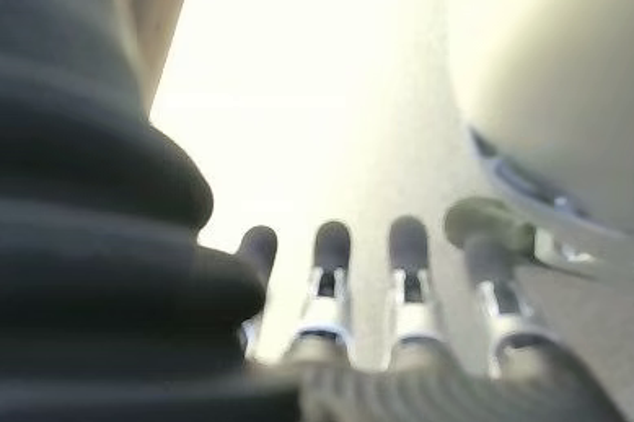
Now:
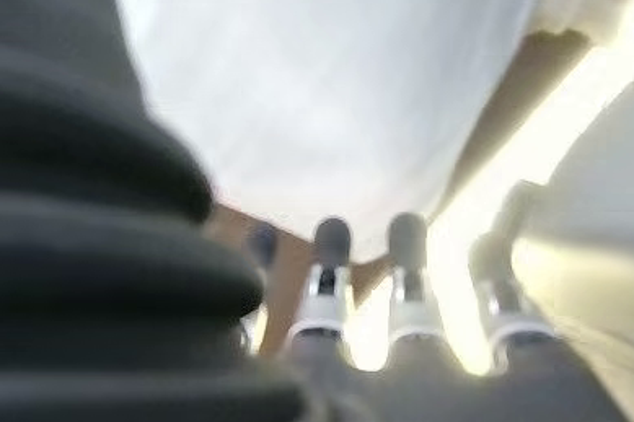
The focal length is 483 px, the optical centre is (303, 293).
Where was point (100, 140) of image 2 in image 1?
on the gripper
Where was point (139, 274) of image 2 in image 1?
on the gripper
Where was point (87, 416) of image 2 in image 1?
on the gripper
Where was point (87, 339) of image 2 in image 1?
on the gripper
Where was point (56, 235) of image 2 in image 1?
on the gripper
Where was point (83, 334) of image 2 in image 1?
on the gripper
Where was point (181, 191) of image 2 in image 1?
on the gripper
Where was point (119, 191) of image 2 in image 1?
on the gripper
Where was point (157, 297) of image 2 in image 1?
on the gripper
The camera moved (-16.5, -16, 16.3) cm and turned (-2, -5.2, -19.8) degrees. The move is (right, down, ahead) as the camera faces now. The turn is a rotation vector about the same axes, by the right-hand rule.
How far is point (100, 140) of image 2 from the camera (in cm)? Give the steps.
Match in image 1: it moves with the camera, so can't triangulate
Depth ≈ 6.5 cm
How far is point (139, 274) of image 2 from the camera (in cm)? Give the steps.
Match in image 1: it moves with the camera, so can't triangulate
Depth ≈ 6.1 cm
